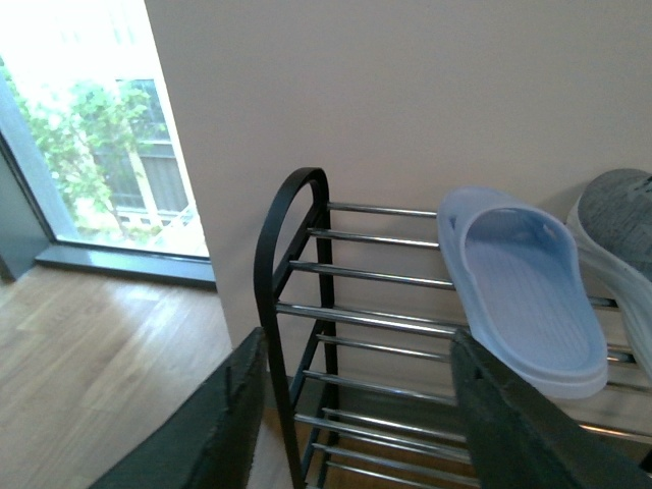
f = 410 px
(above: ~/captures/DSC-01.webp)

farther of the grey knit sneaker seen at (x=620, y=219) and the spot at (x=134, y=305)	the spot at (x=134, y=305)
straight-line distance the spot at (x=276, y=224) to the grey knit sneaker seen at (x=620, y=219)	26.6 cm
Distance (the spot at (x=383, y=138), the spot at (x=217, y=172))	21.8 cm
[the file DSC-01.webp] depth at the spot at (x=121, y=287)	117.7 cm
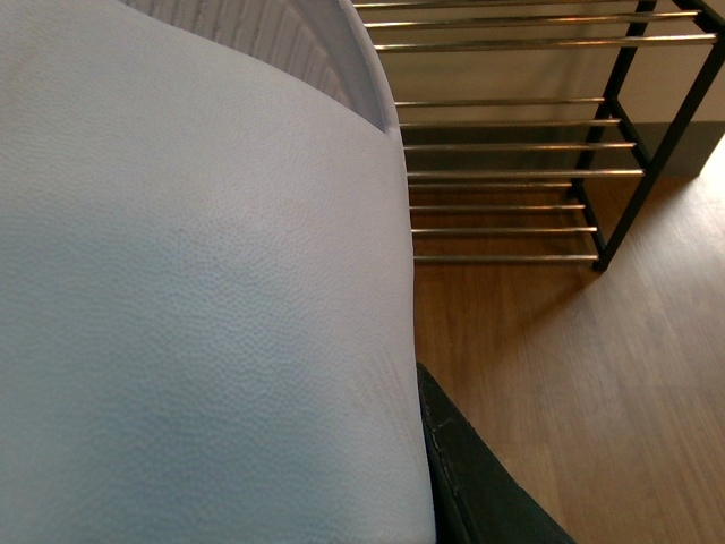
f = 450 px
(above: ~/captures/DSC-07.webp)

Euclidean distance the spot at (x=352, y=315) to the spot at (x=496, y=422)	54.0 cm
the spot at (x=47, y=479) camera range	5.3 cm
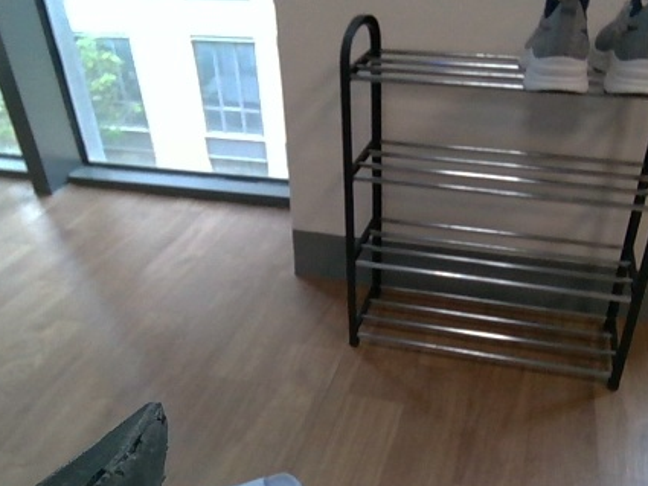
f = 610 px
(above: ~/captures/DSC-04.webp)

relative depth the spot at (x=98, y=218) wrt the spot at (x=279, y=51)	45.2 cm
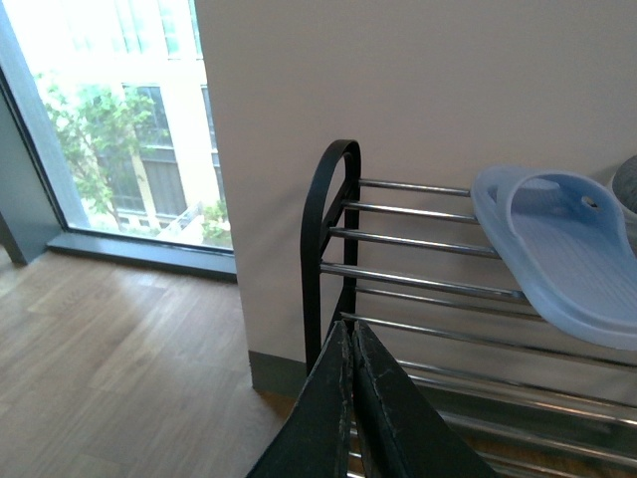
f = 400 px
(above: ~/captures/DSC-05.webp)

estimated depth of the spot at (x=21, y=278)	117.5 cm
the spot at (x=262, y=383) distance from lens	80.0 cm
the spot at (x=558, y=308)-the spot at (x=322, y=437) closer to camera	the spot at (x=322, y=437)
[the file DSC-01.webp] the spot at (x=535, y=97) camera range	39.2 cm
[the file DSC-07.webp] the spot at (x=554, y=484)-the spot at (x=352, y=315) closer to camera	the spot at (x=352, y=315)
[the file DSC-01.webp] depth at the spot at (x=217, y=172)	52.2 cm
